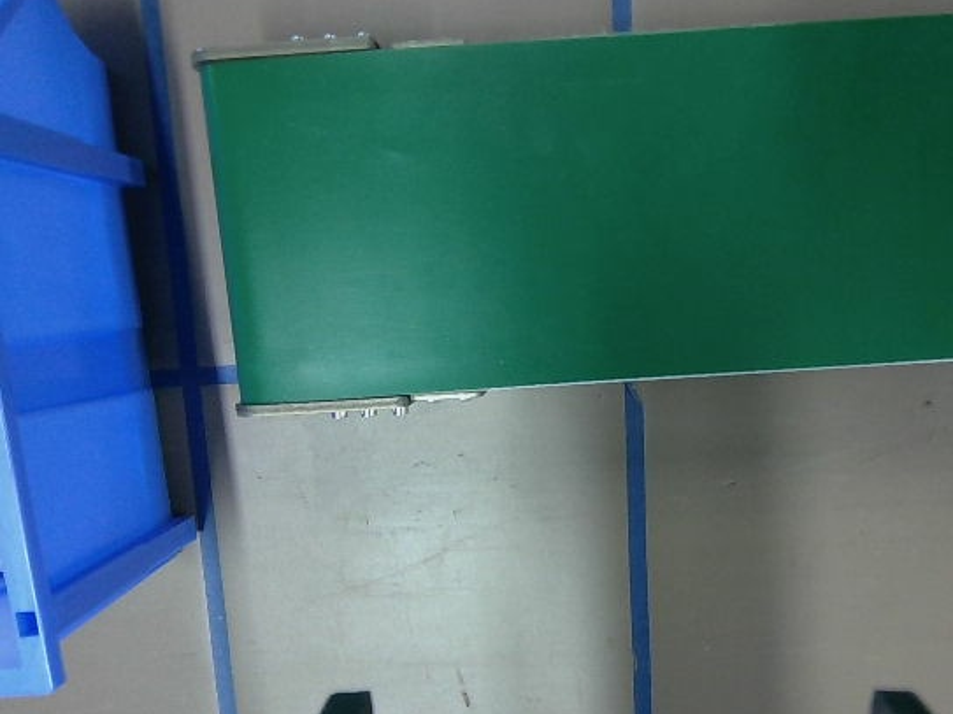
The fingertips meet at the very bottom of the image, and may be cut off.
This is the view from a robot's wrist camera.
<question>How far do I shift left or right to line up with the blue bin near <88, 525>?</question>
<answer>Left: 23.0 centimetres.</answer>
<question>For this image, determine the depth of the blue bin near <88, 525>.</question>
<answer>Approx. 36.8 centimetres.</answer>
